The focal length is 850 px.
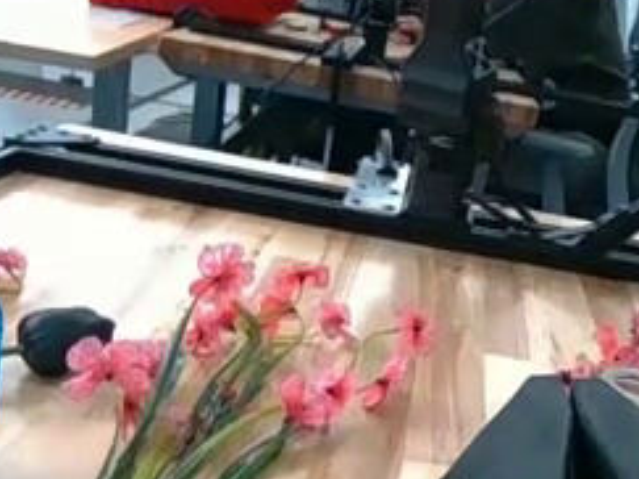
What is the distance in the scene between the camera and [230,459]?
1.390 feet

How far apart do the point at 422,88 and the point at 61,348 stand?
366 mm

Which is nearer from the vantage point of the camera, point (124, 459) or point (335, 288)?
point (124, 459)

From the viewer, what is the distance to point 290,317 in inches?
22.00

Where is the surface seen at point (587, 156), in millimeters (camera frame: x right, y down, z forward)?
(587, -184, 1810)

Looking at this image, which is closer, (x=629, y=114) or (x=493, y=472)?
(x=493, y=472)

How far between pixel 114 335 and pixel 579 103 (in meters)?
1.536

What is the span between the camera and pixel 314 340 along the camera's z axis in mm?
560

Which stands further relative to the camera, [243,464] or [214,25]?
[214,25]

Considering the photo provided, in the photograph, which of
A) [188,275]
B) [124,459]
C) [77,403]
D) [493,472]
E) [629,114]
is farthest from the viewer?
[629,114]

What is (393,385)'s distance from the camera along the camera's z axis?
495 millimetres

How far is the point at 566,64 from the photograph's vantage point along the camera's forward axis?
6.125ft

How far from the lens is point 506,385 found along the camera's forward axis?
52.7 centimetres

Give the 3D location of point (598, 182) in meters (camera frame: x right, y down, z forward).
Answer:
(0.618, -0.128, 1.828)

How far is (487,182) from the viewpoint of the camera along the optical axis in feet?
2.707

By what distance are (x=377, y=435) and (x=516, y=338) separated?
18.0 cm

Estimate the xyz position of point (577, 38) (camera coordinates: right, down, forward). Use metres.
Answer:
(0.570, -0.449, 1.837)

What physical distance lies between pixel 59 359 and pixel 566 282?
0.422m

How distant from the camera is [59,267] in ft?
2.051

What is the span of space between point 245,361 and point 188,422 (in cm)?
6.1

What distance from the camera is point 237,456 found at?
42.6 centimetres

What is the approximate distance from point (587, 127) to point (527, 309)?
4.458ft

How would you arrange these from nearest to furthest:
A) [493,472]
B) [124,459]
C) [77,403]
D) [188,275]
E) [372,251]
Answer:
[493,472] < [124,459] < [77,403] < [188,275] < [372,251]
